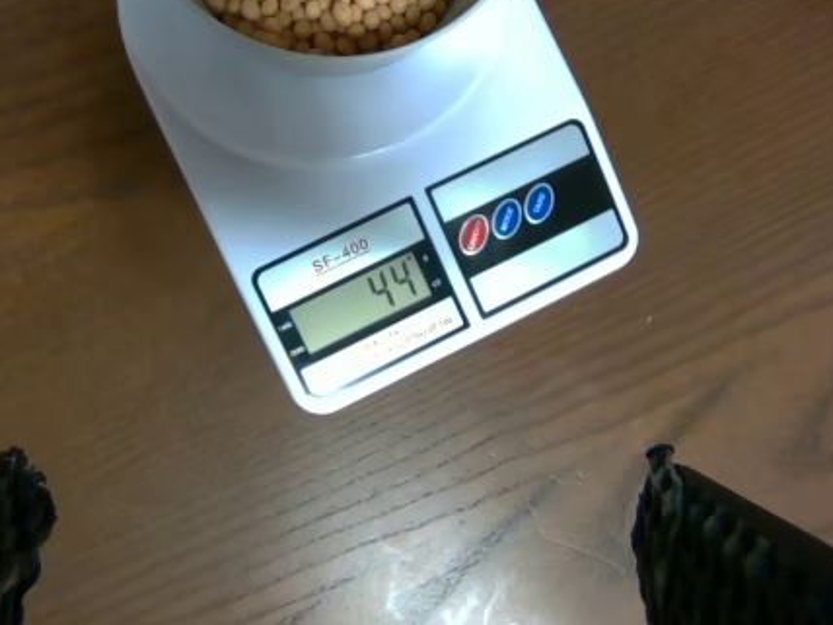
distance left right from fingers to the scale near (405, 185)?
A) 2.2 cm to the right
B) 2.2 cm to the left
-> A) 2.2 cm to the right
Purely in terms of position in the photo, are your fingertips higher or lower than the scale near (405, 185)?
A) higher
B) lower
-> B) lower
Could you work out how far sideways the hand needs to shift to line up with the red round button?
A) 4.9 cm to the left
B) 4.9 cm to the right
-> B) 4.9 cm to the right
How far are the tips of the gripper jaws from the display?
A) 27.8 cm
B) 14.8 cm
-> B) 14.8 cm
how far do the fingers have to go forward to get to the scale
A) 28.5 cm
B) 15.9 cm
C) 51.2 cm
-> B) 15.9 cm
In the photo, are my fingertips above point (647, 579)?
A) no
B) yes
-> B) yes
